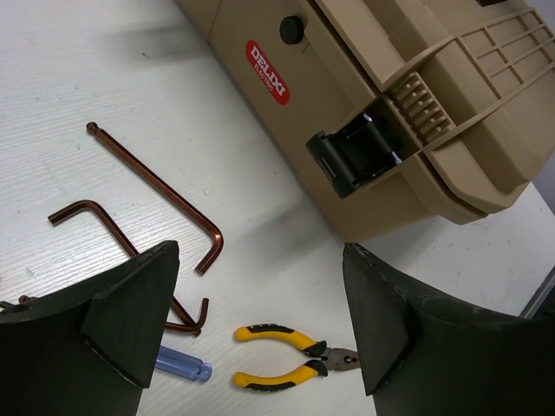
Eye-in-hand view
Input: Do you know how far the fingertips are from the toolbox at pixel (416, 156)?
Output: Roughly 6.1 inches
Input: Fingertips: closer than 4 inches to the blue-tipped screwdriver at pixel (182, 366)? Reply YES or NO.
Output: NO
